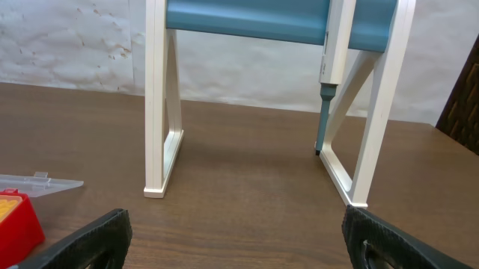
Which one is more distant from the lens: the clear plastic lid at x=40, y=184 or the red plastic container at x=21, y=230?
The clear plastic lid.
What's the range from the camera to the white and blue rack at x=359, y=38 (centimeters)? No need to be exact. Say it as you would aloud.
Twenty-nine centimetres.
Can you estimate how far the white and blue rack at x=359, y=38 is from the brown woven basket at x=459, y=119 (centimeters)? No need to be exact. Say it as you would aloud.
Sixty-two centimetres.
